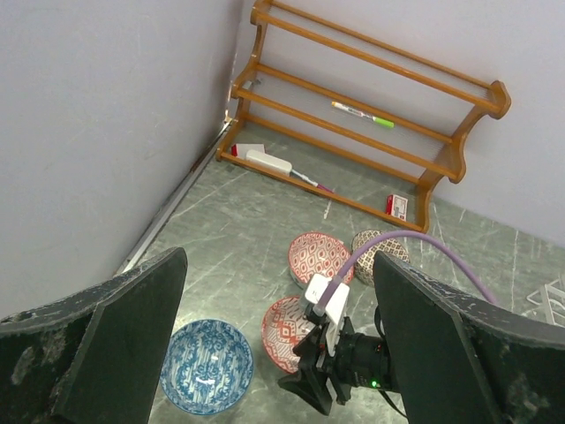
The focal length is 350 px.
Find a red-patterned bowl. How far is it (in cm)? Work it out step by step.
Location: (284, 331)
Edge pixels: (273, 361), (297, 295)
Apparent span = sqrt((297 - 273)^2 + (361 - 295)^2) = 70 px
Actual span: about 10.2 cm
Distance = focal length * actual span / apparent span = 350 * 10.2 / 70 = 51.0 cm
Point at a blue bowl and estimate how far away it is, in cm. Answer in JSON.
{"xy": [210, 367], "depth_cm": 48.3}
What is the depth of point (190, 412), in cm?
39.9
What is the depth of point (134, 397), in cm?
10.2
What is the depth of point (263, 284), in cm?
59.8
